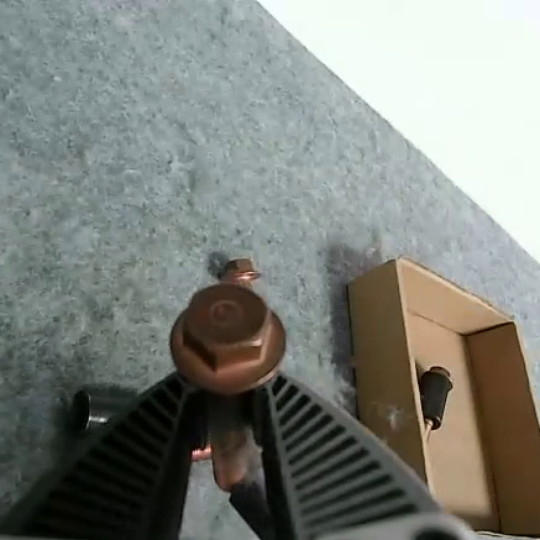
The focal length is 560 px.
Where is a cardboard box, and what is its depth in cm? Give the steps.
Location: (485, 464)
Endpoints: (413, 262), (474, 528)
Size in pixels = sqrt((474 - 413)**2 + (528 - 262)**2) = 273 px
Physical size ~ 17.6 cm
Depth = focal length * physical size / size in pixels = 560 * 17.6 / 273 = 36.1 cm
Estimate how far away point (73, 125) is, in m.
0.249
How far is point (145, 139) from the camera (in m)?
0.277
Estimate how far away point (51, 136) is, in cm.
23.9
